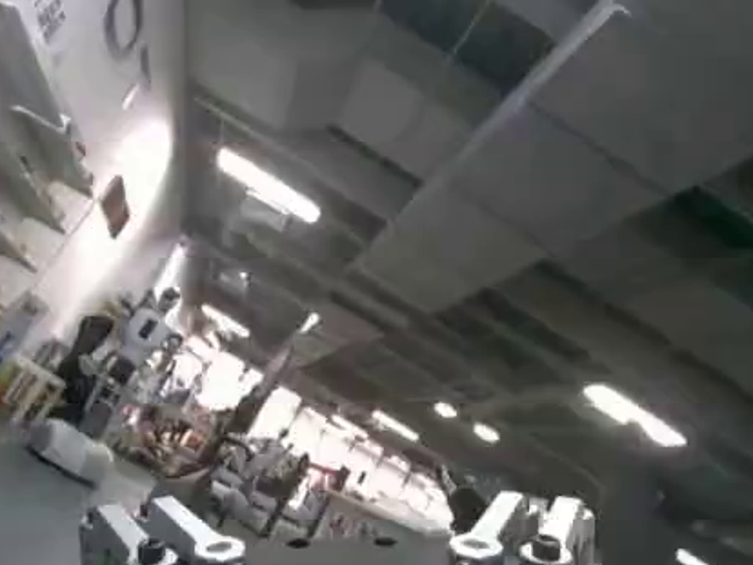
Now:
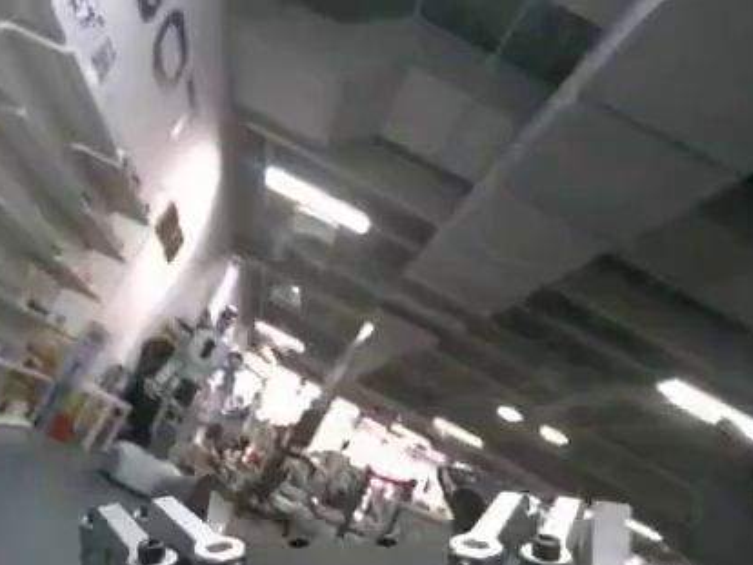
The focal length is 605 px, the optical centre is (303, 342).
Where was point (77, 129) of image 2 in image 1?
[18, 90]
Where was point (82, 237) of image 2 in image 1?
[20, 203]
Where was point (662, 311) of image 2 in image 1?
[593, 319]
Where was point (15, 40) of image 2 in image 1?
out of view
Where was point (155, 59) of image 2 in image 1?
[107, 24]
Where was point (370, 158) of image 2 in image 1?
[324, 148]
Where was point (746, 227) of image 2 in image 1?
[673, 245]
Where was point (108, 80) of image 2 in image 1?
[54, 41]
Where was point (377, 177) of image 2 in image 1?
[330, 167]
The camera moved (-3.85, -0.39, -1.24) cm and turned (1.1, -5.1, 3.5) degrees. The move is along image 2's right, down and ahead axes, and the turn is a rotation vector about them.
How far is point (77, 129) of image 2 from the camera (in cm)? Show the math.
Same point in image 1: (18, 90)
Lens distortion: small
With the camera's turn undone = (18, 90) rotated by (-1.1, 5.1, -3.5) degrees = (69, 128)
Parallax in x = 69 - 77 = -8 px, too small to triangulate
Estimated depth: about 301.7 cm
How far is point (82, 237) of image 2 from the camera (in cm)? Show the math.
Same point in image 1: (20, 203)
Lens distortion: small
With the camera's turn undone = (20, 203) rotated by (-1.1, 5.1, -3.5) degrees = (77, 235)
Parallax in x = 77 - 82 = -5 px, too small to triangulate
Estimated depth: about 395.8 cm
